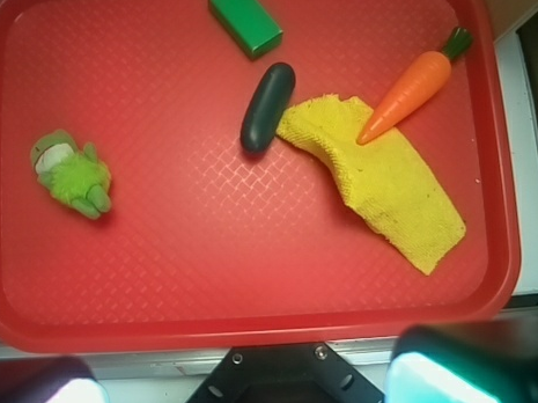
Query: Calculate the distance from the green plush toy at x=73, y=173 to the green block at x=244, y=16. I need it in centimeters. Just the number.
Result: 17.7
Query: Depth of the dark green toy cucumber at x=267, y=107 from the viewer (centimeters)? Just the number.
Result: 27.6
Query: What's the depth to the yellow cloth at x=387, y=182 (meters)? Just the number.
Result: 0.260
